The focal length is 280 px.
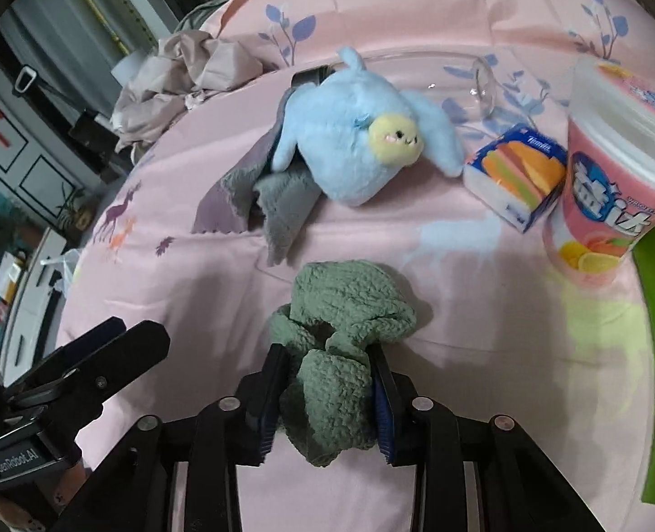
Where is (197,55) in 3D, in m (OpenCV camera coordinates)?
(-0.245, -0.406, 0.377)

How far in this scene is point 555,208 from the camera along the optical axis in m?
0.112

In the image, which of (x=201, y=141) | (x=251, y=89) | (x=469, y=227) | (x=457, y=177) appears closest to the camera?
(x=469, y=227)

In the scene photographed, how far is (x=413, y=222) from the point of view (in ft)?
0.528

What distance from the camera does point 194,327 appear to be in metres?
0.178

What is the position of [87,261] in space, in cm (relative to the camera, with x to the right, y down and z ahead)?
(-37.2, -1.2, 31.4)

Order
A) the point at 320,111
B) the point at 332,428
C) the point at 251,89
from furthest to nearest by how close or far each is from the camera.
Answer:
1. the point at 251,89
2. the point at 320,111
3. the point at 332,428

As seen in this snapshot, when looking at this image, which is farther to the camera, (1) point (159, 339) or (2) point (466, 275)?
(2) point (466, 275)

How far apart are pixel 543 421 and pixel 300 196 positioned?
18.3 cm

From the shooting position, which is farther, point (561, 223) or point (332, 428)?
point (561, 223)

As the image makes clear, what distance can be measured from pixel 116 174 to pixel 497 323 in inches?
98.30

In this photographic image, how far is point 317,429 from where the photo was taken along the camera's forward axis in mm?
82

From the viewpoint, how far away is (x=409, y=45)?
13.15 inches

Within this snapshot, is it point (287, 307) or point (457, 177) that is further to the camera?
point (457, 177)

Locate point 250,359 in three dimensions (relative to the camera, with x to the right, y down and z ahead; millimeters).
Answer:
(-45, 54, 151)

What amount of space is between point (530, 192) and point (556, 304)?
0.199 ft

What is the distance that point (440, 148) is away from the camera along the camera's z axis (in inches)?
5.33

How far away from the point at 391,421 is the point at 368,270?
0.073 metres

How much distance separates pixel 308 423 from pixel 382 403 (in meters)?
0.026

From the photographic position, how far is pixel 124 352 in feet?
0.281

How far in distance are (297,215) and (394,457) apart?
141 millimetres

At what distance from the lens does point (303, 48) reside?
40.9 cm

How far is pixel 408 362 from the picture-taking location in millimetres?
123
